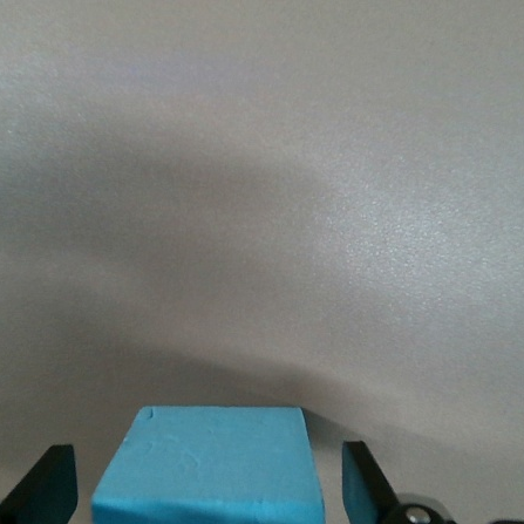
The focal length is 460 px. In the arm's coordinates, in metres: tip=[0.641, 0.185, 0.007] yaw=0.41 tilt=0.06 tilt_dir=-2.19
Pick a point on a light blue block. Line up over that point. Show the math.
Light blue block: pixel (204, 483)
Where the gripper would land: (209, 448)
Error right in the image ≈ 0.003 m
Error up in the image ≈ 0.012 m (measured parallel to the ground, though from here the point appears below the landing spot)
Image right, in the arm's axes = (cos(yaw), sin(yaw)) = (cos(0.41), sin(0.41)) = (0.917, 0.399)
Image up, in the arm's axes = (-sin(yaw), cos(yaw)) = (-0.399, 0.917)
Move = error right × image right + error up × image up = 0.003 × (0.917, 0.399) + 0.012 × (-0.399, 0.917) = (-0.002, 0.012) m
Target = tip + move = (0.641, 0.185) + (-0.002, 0.012) = (0.639, 0.197) m
Distance to move = √((-0.002)² + 0.012²) = 0.012 m
Lined up before the move (within 0.02 m)? 0.012 < 0.02, so yes
